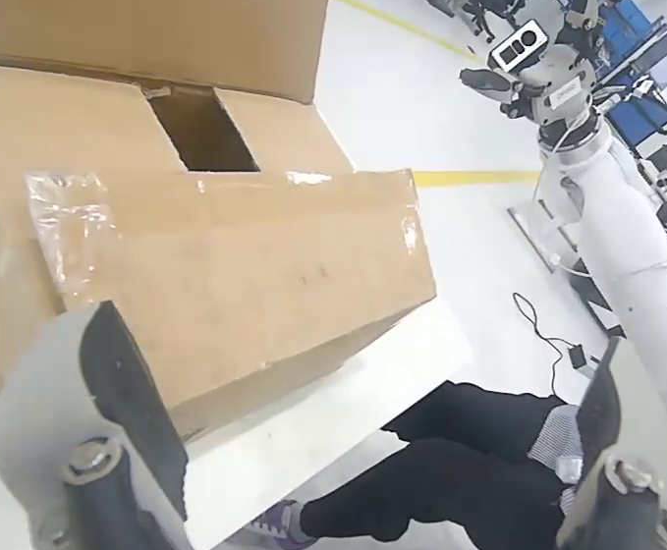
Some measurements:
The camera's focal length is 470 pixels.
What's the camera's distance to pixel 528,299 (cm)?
254.6
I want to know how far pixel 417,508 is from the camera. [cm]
78.2
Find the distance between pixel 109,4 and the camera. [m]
0.321
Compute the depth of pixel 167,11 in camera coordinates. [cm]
34.6
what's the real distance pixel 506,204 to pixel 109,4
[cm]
311.5
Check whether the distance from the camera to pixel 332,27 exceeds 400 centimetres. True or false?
False.
